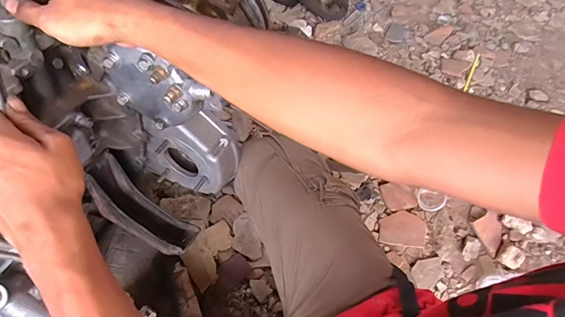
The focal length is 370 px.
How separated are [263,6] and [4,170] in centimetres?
34.2

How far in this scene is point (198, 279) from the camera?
74.9 cm

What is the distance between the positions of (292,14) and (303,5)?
4.7 centimetres

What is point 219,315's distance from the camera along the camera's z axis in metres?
0.745

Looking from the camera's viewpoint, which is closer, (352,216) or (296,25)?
(352,216)

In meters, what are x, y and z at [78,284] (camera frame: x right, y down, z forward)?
(-0.143, 0.089, 0.256)

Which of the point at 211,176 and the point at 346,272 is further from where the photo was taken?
the point at 211,176

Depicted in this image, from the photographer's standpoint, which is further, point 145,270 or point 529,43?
point 529,43

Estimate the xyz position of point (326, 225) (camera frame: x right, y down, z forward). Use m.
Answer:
(0.068, 0.104, 0.564)

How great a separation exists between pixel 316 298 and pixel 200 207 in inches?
16.34

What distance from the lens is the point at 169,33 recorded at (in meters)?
0.297

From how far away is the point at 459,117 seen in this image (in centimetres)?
22.8

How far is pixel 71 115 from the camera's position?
48.4 centimetres

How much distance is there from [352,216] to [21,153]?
0.432 m

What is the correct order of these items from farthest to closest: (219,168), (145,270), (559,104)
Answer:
(559,104), (145,270), (219,168)

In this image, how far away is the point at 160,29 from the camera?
29.9cm

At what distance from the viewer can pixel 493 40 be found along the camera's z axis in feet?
3.918

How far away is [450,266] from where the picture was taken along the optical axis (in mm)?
825

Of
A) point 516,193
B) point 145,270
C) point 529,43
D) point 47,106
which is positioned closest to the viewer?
point 516,193

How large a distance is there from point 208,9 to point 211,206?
522 mm

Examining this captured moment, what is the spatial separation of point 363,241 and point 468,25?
1.018 metres

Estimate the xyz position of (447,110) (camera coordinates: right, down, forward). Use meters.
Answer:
(0.105, -0.030, 0.232)

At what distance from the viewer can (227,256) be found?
0.806 m
